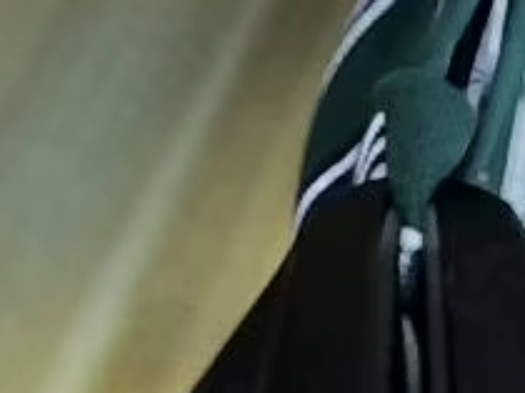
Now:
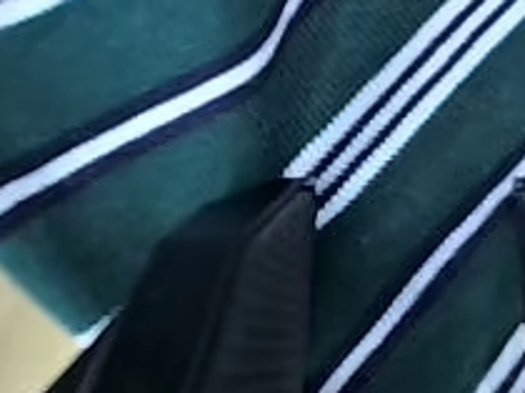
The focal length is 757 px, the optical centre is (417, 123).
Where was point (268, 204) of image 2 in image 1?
on the gripper
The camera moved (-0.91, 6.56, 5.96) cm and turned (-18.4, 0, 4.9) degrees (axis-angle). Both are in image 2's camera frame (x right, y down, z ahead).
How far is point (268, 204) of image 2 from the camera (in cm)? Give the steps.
Same point in image 1: it moves with the camera, so can't triangulate
Estimated depth ≈ 8.3 cm
